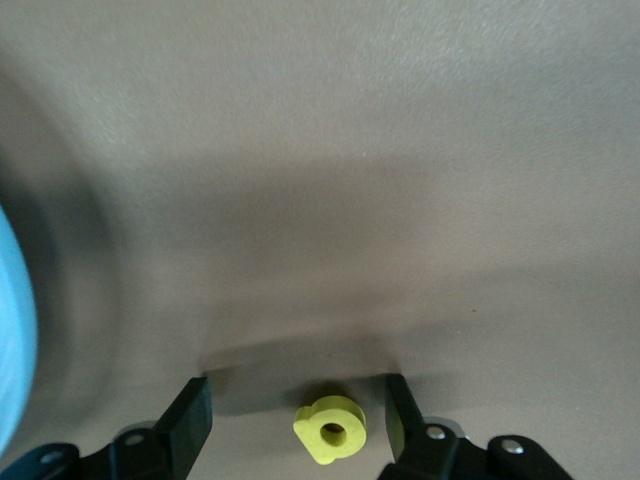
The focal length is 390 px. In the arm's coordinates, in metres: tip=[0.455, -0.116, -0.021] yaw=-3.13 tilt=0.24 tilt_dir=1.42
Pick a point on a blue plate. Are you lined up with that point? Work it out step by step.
Blue plate: at (18, 332)
Where the gripper would land: (298, 390)
Error right in the picture ≈ -0.078 m
Error up in the picture ≈ 0.051 m
Picture right, in the arm's axes = (cos(yaw), sin(yaw)) = (cos(-3.13), sin(-3.13)) = (-1.000, -0.012)
Picture up, in the arm's axes = (-sin(yaw), cos(yaw)) = (0.012, -1.000)
Move = error right * picture right + error up * picture up = -0.078 * (-1.000, -0.012) + 0.051 * (0.012, -1.000) = (0.079, -0.050) m
Goal = tip + move = (0.455, -0.116) + (0.079, -0.050) = (0.534, -0.166) m
Distance to move = sqrt(0.079^2 + (-0.050)^2) = 0.093 m
Lined up (within 0.02 m)? 0.093 >= 0.02, so no
